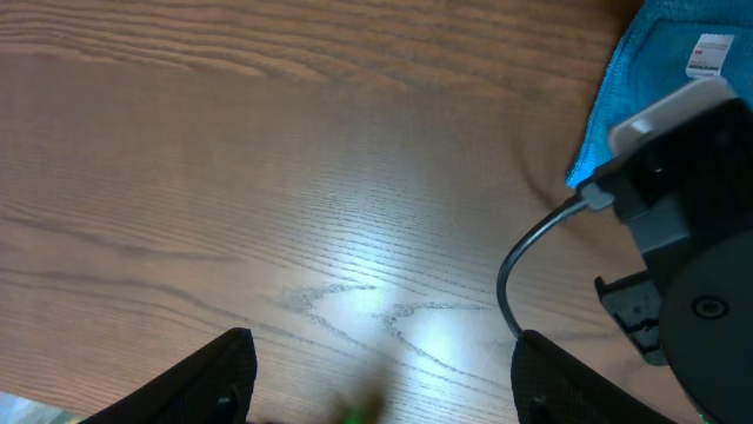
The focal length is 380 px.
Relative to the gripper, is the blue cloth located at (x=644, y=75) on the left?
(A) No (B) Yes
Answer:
A
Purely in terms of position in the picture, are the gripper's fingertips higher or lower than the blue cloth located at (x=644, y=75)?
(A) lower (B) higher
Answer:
A
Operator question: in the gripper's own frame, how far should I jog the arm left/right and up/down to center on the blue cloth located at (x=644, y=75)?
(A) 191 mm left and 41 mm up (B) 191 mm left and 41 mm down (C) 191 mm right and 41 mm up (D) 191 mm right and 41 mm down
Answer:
C
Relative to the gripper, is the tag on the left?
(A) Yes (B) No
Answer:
B
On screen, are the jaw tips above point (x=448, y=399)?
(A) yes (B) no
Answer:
A
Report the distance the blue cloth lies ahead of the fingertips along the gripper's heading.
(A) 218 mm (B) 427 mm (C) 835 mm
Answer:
A
